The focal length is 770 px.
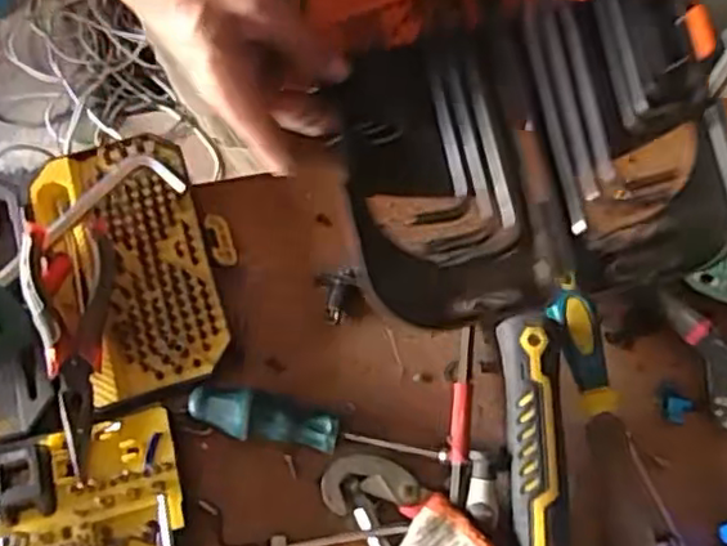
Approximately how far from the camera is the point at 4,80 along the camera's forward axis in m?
1.426

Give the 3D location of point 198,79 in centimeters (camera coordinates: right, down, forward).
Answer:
(-8.1, -9.6, 38.3)

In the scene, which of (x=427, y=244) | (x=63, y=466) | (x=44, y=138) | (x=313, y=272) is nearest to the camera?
(x=427, y=244)

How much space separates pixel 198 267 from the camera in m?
0.509

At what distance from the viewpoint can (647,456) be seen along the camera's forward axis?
0.476 meters

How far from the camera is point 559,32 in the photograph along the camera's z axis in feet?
1.354

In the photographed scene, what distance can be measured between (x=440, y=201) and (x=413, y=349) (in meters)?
0.135

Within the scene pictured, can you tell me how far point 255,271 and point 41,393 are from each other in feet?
0.500

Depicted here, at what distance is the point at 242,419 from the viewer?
458mm

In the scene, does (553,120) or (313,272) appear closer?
(553,120)

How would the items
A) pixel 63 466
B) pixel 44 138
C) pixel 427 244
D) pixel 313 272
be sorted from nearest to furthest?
1. pixel 427 244
2. pixel 63 466
3. pixel 313 272
4. pixel 44 138

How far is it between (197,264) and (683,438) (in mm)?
334

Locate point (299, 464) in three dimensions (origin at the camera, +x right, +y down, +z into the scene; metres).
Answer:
(-0.039, 0.117, 0.473)

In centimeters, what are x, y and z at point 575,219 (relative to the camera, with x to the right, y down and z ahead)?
(11.0, -2.8, 39.6)

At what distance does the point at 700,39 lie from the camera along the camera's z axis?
1.273 feet

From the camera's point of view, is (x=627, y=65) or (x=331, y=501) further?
(x=331, y=501)

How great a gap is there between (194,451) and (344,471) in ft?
0.310

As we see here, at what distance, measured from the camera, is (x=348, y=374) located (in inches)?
19.82

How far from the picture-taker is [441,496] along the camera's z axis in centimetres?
45.0

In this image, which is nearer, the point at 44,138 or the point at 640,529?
the point at 640,529

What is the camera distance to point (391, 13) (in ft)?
1.375

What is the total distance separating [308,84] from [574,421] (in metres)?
0.258

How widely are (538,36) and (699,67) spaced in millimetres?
85
